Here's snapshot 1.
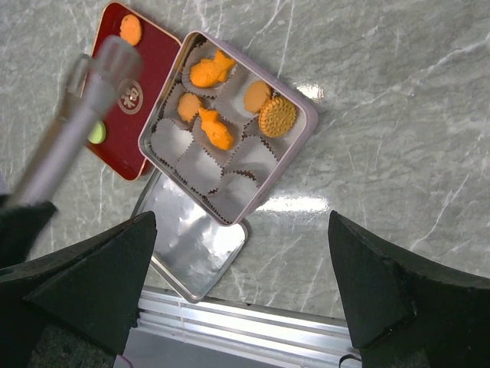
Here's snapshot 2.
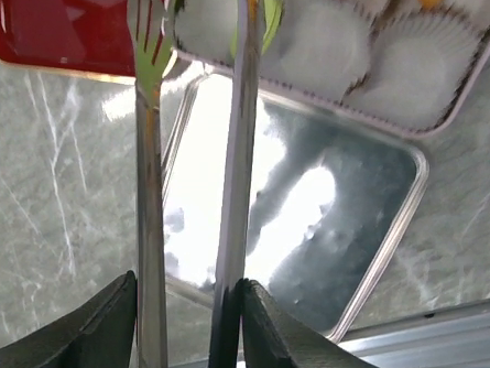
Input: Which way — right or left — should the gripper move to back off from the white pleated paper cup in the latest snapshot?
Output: left
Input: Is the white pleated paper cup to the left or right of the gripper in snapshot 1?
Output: left
